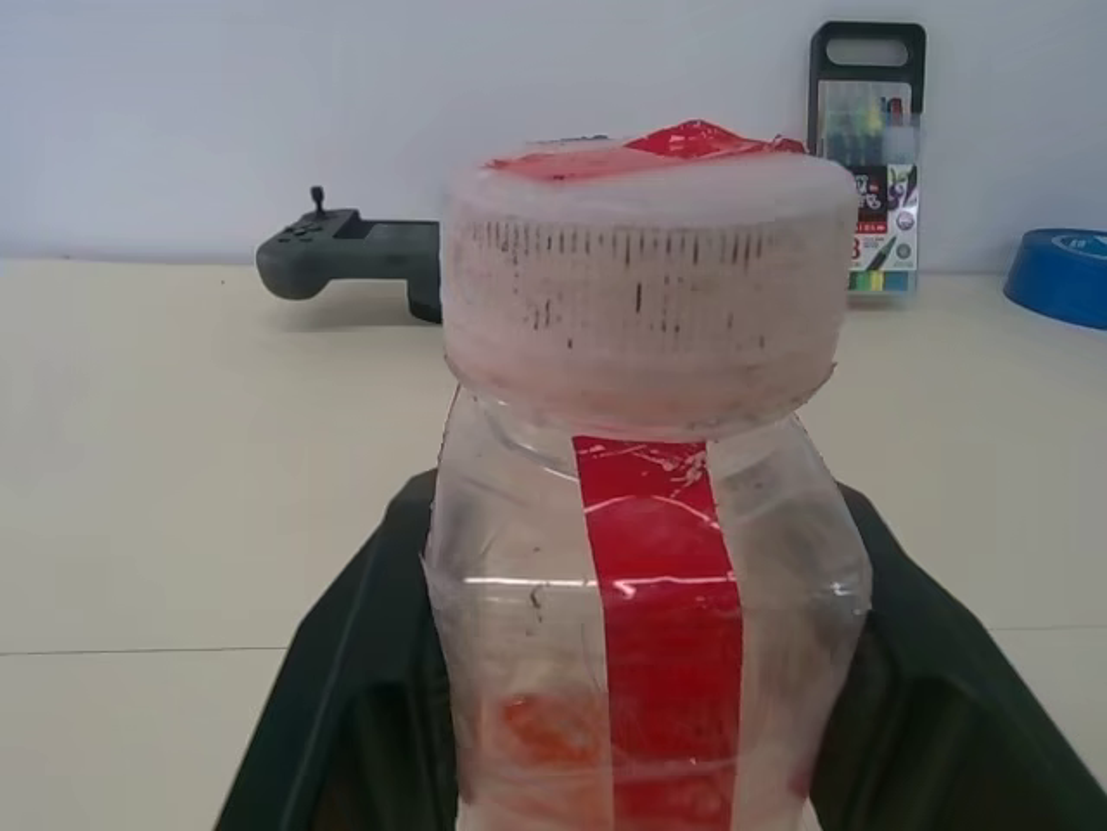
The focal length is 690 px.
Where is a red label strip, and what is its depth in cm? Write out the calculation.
Location: (656, 641)
Edge pixels: (606, 638), (741, 624)
Apparent span = sqrt((741 - 606)^2 + (638 - 624)^2) = 136 px
True span: about 1.1 cm
Distance from the camera = focal length * true span / apparent span = 690 * 1.1 / 136 = 5.6 cm
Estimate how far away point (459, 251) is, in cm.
6.1
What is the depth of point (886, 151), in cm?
46.7
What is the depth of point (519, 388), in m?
0.061
